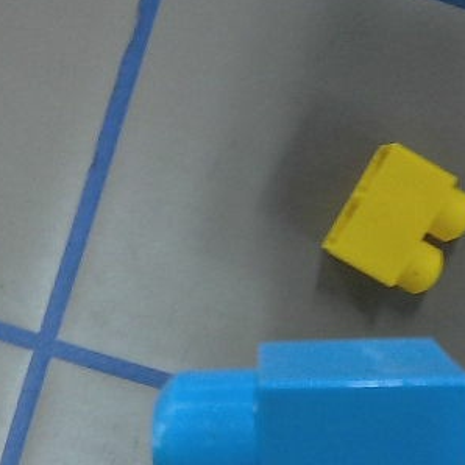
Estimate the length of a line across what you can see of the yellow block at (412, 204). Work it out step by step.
True size: about 6.3 cm
Edge pixels: (371, 276), (436, 165)
Apparent size = sqrt((436 - 371)^2 + (276 - 165)^2) = 129 px
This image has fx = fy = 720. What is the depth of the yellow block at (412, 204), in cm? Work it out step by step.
Distance = focal length * true size / apparent size = 720 * 6.3 / 129 = 35.2 cm
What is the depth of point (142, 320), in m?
0.392
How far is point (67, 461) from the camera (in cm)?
39.8
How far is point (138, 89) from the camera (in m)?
0.380
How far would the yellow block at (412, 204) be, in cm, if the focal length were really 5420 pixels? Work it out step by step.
Distance = focal length * true size / apparent size = 5420 * 6.3 / 129 = 264.7 cm
